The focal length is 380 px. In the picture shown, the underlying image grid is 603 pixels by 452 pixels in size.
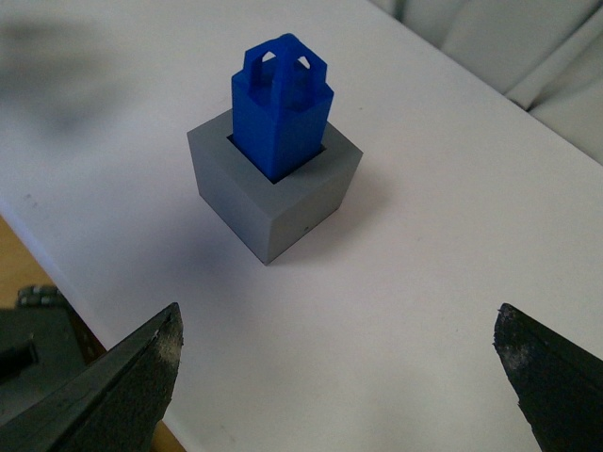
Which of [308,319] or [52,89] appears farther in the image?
[52,89]

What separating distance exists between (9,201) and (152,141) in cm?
12.6

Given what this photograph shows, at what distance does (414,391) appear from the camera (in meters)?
0.282

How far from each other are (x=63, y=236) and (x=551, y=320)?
419 mm

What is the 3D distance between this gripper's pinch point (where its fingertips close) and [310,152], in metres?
0.175

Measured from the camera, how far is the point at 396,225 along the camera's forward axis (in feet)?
1.153

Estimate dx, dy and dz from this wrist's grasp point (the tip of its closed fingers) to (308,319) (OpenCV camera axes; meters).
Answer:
(-0.003, 0.048, 0.197)

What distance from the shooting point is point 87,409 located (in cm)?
6.3

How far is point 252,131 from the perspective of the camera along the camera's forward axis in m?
0.234

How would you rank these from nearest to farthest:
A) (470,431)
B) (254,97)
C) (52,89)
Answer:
1. (254,97)
2. (470,431)
3. (52,89)

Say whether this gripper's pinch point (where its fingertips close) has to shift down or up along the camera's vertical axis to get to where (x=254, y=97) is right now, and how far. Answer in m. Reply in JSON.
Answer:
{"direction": "up", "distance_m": 0.098}

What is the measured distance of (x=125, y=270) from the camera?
29.4cm

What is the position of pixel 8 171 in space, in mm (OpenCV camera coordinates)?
(-252, -51, 320)

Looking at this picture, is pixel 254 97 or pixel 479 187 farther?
pixel 479 187

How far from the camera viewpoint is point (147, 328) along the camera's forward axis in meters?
0.086

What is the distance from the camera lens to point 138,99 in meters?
0.380

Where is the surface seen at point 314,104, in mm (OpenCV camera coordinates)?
(7, -73, 217)

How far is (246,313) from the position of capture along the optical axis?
29.2cm

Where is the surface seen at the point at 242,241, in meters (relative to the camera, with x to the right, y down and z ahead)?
(-0.051, 0.009, 0.321)

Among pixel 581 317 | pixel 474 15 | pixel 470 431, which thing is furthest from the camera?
pixel 474 15

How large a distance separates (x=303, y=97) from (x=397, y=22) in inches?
15.11

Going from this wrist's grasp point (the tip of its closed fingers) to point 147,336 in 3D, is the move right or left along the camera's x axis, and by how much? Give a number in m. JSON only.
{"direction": "left", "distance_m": 0.042}

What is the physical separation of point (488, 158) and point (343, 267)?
0.222m

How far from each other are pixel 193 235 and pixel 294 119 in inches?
5.96

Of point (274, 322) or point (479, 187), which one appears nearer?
point (274, 322)

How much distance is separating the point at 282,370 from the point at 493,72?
0.423 meters

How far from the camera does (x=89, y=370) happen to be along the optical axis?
0.073 meters
